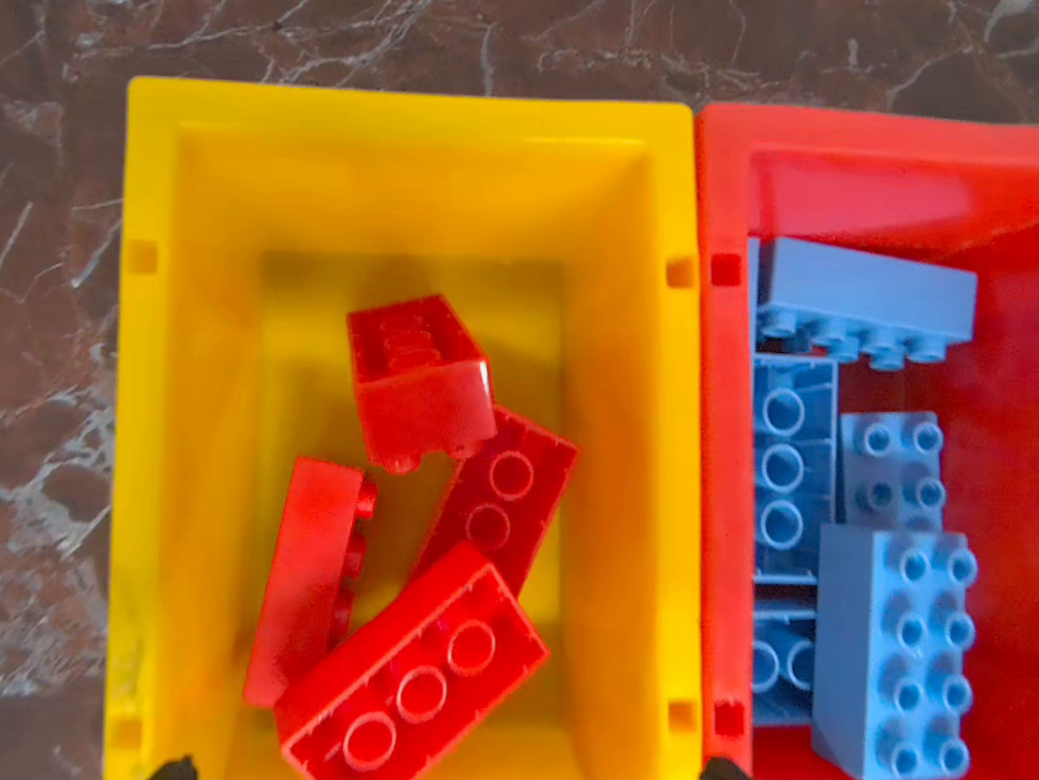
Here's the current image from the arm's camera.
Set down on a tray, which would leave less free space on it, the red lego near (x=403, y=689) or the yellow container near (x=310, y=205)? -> the yellow container
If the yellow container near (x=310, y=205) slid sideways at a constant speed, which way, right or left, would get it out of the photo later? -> right
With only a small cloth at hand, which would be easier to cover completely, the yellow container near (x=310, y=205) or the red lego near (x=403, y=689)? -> the red lego
